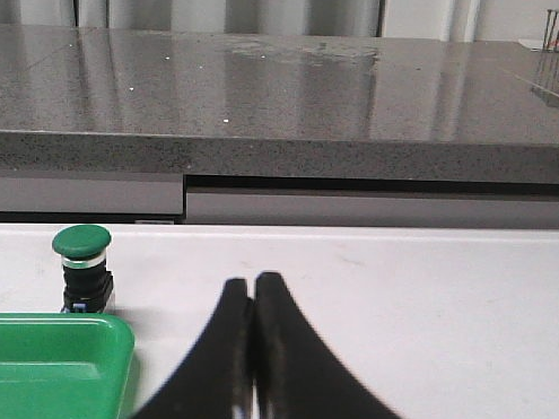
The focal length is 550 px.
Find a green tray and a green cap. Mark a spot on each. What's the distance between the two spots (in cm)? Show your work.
Green tray: pixel (23, 382), depth ≈ 36.6 cm
Green cap: pixel (81, 241), depth ≈ 38.7 cm
Difference across the image ≈ 9.5 cm
Depth difference = 38.7 − 36.6 = 2.1 cm
Total distance = √(difference across the image² + depth difference²) = √(9.5² + 2.1²) = 9.7 cm
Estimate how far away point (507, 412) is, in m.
0.36
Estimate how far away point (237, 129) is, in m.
0.55
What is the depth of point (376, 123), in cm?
58.3
